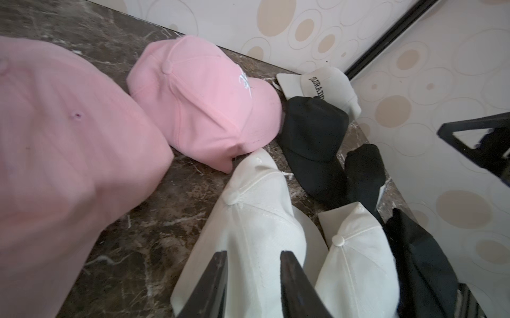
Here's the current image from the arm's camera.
[request] From the camera's view, to reach the tagged cap seen at column 215, row 110, which way must the black cap seen at column 316, row 124 travel horizontally?
[reply] left
[request] Along the camera's depth axis, is the tagged cap seen at column 215, row 110 closer or farther than the black cap seen at column 316, row 124?
[reply] closer
[request] Down or up in the image: which way moves the gripper away from the tagged cap seen at column 215, row 110?
[reply] down
